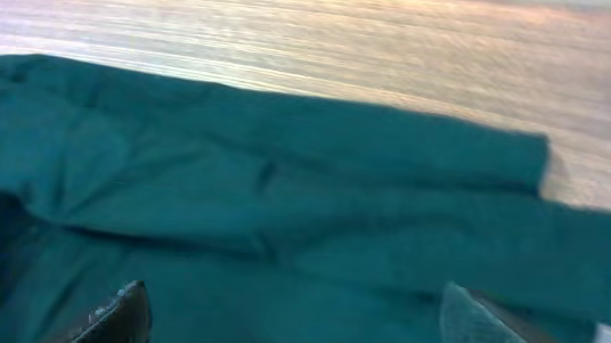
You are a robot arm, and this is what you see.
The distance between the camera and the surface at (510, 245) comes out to 19.5cm.
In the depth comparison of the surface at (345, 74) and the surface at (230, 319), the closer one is the surface at (230, 319).
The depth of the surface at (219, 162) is 23.8cm.
